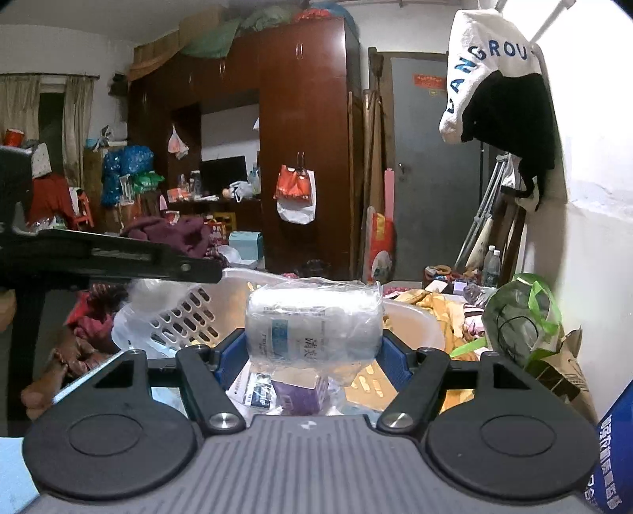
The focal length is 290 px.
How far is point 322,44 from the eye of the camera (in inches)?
76.18

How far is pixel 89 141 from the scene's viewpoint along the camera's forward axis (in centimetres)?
263.1

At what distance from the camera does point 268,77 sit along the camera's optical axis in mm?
2171

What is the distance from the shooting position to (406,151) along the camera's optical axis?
230.8cm

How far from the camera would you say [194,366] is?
0.08m

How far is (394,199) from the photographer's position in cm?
247.5

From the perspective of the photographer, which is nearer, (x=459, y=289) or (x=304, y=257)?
(x=459, y=289)

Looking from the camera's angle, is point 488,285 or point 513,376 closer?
point 513,376

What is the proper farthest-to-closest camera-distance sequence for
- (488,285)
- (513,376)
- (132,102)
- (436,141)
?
(132,102)
(436,141)
(488,285)
(513,376)

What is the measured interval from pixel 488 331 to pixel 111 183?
3.53 m

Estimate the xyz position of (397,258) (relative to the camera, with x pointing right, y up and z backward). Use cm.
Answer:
(75.2, 4.5, -259.0)

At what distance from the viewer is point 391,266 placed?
2.57 m

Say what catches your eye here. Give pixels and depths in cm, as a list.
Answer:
- bagged roll [313, 328]: 12.2 cm

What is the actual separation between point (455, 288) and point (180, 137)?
3058mm

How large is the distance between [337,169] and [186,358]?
230.6cm

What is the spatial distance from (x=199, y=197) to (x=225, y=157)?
592 millimetres

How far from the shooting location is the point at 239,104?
8.772ft

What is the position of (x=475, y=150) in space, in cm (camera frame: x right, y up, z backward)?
(139.0, 96.7, -212.7)
